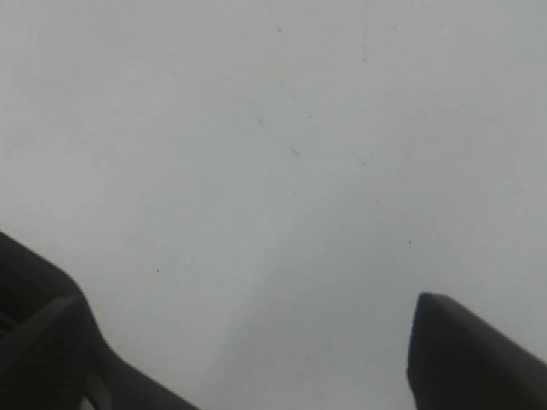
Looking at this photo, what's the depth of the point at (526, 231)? 37.3 centimeters or so.
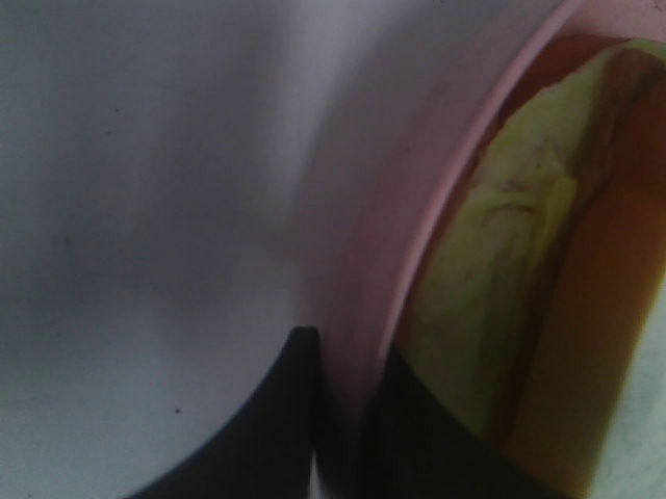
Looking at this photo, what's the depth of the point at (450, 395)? 11.2 centimeters or so.
